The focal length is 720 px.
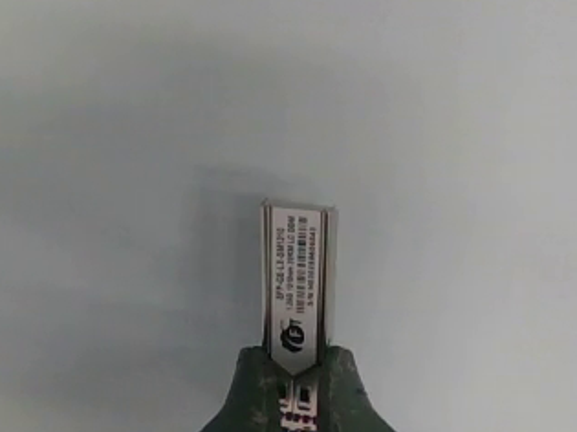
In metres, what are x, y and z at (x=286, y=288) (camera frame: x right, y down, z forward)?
(0.000, 0.015, 0.142)

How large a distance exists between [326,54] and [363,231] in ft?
0.116

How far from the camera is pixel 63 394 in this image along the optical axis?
16.8 cm

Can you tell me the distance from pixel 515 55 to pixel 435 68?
0.047 feet

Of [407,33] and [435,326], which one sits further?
[435,326]

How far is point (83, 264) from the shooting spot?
0.154 meters

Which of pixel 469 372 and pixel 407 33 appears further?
pixel 469 372

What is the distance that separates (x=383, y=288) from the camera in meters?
0.149

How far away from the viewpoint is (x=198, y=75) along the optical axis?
0.136 m

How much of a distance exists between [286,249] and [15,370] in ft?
0.246

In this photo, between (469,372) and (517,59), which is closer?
(517,59)

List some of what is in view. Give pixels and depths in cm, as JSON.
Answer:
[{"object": "plug", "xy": [295, 271], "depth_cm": 14.1}]

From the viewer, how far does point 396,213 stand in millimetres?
142

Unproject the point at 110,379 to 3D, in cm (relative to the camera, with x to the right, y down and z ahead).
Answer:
(-4.1, 3.8, 16.4)

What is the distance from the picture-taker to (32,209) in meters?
0.150

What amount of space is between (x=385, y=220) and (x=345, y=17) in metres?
0.039

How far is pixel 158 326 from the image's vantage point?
6.21 inches

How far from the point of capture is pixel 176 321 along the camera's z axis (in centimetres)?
15.7
